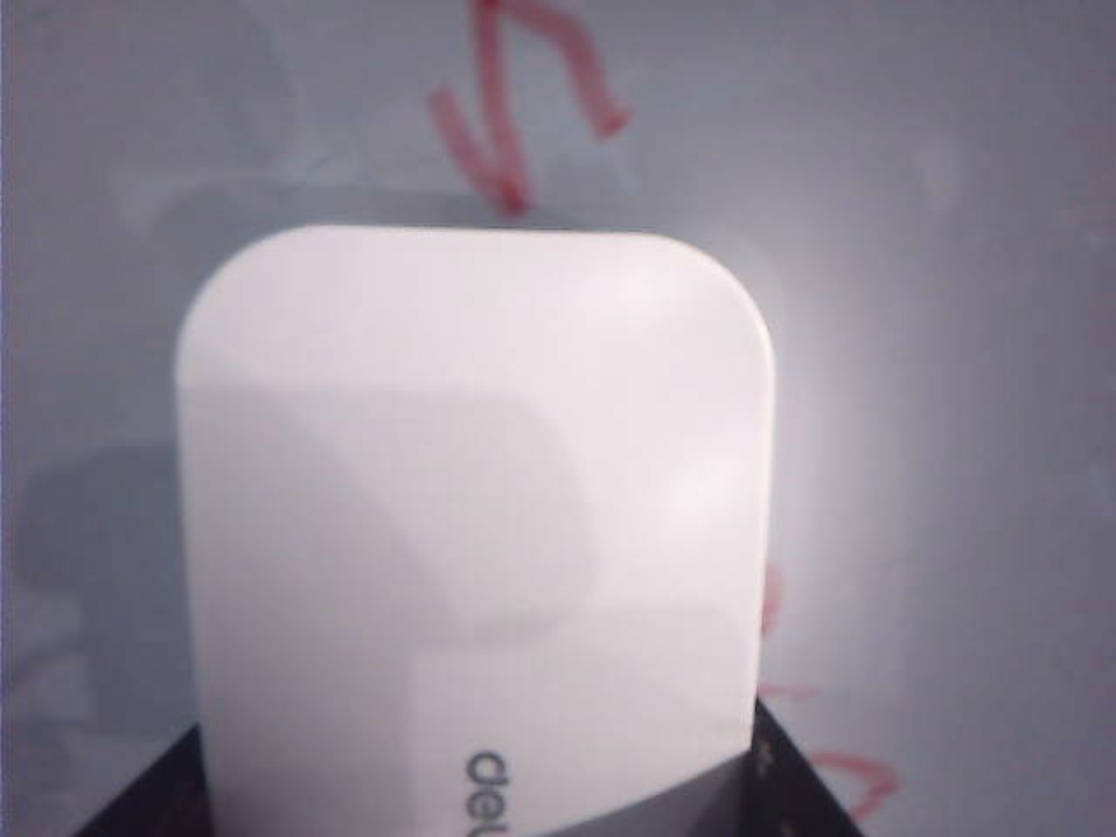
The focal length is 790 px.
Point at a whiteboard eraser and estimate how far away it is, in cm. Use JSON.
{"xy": [475, 452], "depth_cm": 8.6}
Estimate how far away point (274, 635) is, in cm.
8.7
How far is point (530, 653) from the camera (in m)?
0.090
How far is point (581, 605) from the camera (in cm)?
8.9
